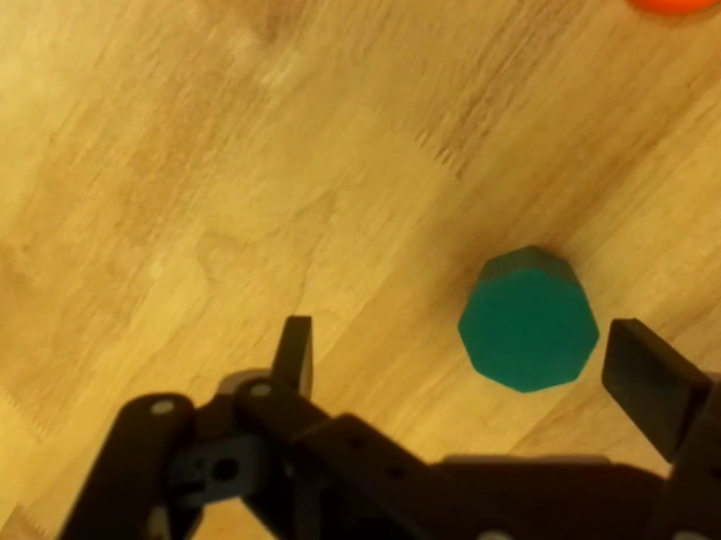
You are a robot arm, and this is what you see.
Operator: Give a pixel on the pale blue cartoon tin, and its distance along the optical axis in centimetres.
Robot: No pale blue cartoon tin in view, so I can't say.
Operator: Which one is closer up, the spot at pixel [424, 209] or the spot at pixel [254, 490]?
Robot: the spot at pixel [254, 490]
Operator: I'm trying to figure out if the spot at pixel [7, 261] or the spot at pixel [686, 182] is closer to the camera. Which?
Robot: the spot at pixel [686, 182]
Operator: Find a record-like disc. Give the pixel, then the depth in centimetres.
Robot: I can't find the record-like disc in this picture.
